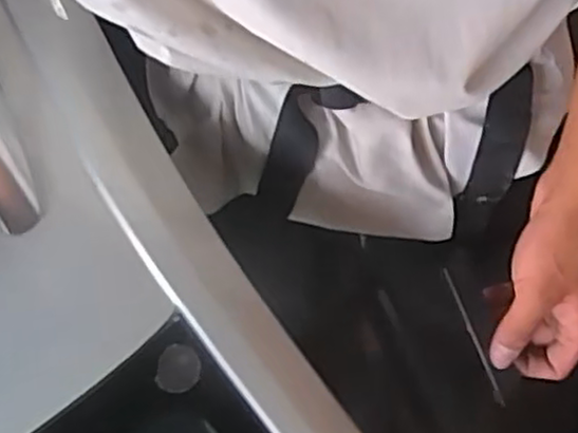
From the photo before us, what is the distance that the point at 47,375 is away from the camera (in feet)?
4.216

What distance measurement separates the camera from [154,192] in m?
0.473

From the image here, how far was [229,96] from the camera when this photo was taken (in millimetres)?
506

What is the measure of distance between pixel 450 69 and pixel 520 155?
175mm

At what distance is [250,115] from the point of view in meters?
0.506

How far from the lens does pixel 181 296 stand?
46.1 cm

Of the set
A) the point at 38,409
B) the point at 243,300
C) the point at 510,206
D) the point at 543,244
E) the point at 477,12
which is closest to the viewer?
the point at 477,12

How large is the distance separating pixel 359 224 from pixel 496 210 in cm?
10.5

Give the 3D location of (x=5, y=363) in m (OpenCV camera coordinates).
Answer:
(-0.470, 0.245, 1.251)

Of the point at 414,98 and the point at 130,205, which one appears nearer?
the point at 414,98

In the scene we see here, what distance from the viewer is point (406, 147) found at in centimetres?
48.7

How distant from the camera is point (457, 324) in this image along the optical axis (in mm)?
1082

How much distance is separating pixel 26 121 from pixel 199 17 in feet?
0.512

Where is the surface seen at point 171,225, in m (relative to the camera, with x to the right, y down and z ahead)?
(-0.074, 0.006, 0.473)

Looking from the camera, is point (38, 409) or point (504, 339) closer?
point (504, 339)

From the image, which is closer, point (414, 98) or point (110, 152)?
point (414, 98)

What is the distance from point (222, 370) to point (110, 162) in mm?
146

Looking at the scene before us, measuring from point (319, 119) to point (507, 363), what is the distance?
0.199m

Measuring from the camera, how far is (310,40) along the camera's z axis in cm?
34.1

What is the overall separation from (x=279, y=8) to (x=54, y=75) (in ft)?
0.703

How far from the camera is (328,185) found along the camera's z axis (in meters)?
0.546

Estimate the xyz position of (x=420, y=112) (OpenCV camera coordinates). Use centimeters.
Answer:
(7.0, -5.5, 39.7)

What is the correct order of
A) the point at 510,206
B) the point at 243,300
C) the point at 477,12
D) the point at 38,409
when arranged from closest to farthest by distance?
1. the point at 477,12
2. the point at 243,300
3. the point at 510,206
4. the point at 38,409
